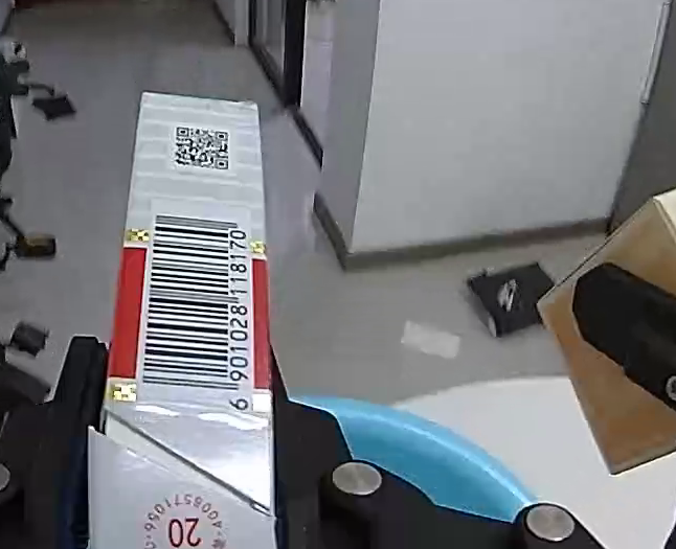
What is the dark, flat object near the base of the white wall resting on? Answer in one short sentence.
It is resting on the floor.
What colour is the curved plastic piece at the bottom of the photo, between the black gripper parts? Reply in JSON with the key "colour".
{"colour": "light blue"}
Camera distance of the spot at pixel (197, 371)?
about 0.09 metres
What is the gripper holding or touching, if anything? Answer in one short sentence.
The gripper is holding a white and red box with a barcode on it.
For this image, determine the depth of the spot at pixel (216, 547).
about 0.07 metres
